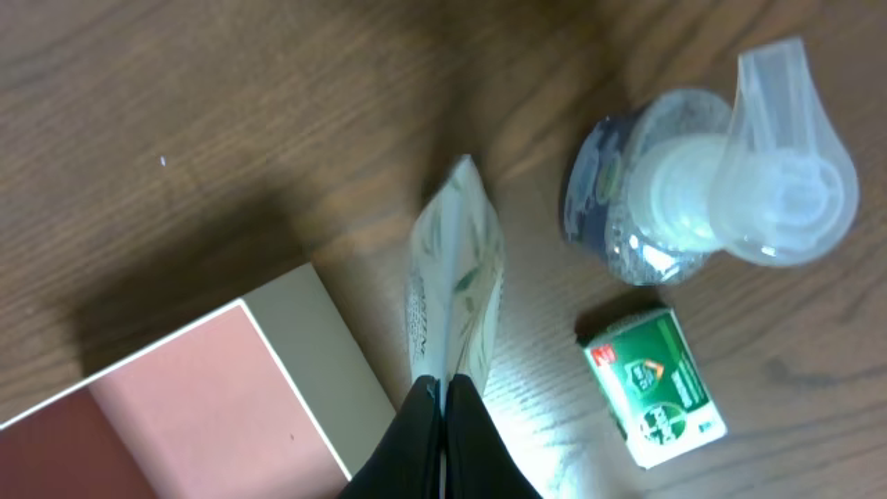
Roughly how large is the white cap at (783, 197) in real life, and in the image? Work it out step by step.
Physical size ≈ 4.8 cm
Edge pixels: (769, 264), (810, 77)
Apparent size = √((810 − 769)² + (264 − 77)²) = 191 px
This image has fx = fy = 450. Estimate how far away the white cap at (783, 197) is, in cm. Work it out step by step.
Distance from the camera = focal length × physical size / apparent size = 450 × 4.8 / 191 = 11.3 cm
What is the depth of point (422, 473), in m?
0.058
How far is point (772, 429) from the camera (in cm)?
29.1
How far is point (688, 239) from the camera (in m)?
0.154
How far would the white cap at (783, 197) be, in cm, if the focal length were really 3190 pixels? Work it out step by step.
Distance from the camera = focal length × physical size / apparent size = 3190 × 4.8 / 191 = 80.2 cm
